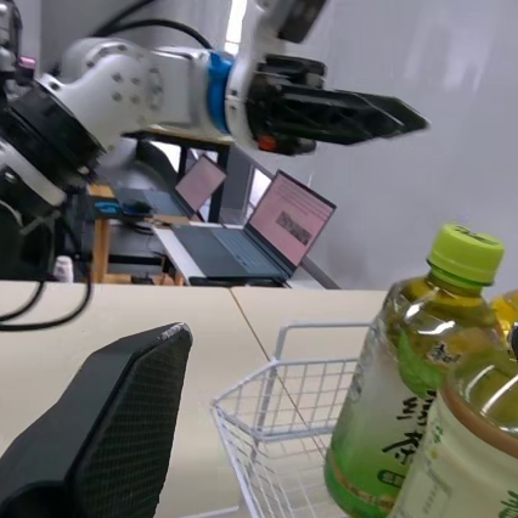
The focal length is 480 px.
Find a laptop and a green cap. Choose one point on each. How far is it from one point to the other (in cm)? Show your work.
Laptop: at (268, 249), depth ~ 121.8 cm
Green cap: at (469, 255), depth ~ 20.3 cm
Gap across the image ~ 21.5 cm
Depth gap = 121.8 - 20.3 = 101.5 cm
Distance = sqrt(gap across the image**2 + depth gap**2) = sqrt(21.5**2 + 101.5**2) = 103.8 cm
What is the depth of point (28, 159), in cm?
28.8
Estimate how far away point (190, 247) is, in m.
1.146
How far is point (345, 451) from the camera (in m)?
0.252
